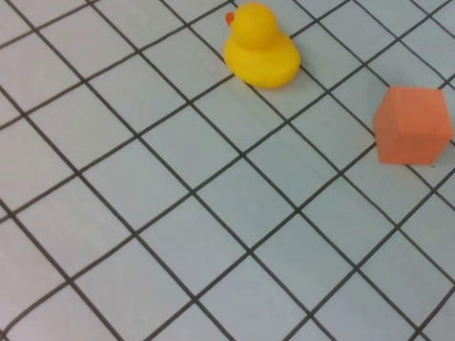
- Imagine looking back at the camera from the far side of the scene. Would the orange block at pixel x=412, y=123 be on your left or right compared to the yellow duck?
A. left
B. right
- A
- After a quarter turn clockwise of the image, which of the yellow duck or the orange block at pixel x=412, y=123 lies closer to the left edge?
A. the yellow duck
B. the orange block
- B
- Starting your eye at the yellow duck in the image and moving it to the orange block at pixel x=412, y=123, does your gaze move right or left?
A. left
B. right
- B
